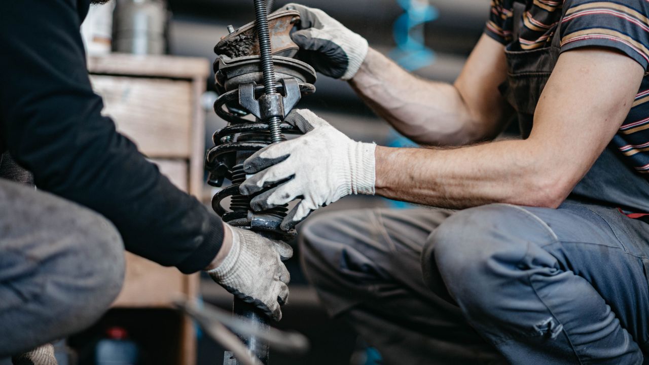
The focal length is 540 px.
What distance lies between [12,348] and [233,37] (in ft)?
2.02

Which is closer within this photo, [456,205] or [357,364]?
[456,205]

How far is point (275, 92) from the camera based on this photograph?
94 centimetres

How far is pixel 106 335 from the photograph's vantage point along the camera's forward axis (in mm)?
1740

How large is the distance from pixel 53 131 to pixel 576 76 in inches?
34.6

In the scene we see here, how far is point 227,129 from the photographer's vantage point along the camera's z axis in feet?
3.26

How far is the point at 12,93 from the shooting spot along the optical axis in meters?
0.70

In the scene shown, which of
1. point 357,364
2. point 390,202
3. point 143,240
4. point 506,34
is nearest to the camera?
point 143,240

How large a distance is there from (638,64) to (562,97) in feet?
0.49

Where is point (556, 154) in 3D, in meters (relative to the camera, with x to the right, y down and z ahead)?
(0.43, -0.05, 0.99)

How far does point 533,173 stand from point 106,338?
1.39 meters

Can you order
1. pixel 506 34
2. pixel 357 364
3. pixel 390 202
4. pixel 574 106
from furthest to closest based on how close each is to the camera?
pixel 390 202, pixel 357 364, pixel 506 34, pixel 574 106

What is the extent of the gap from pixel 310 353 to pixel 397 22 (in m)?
1.34

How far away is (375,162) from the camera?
1066mm

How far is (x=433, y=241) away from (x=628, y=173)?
0.48 m

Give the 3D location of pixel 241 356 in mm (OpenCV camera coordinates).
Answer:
(-81, 170, 527)

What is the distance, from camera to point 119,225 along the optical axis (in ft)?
2.56

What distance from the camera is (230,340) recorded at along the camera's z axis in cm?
51

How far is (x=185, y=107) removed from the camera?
1642mm

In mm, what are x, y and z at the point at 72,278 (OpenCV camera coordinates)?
(-325, 124, 697)

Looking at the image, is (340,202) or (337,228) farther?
(340,202)

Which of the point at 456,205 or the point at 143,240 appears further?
the point at 456,205

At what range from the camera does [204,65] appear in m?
1.64
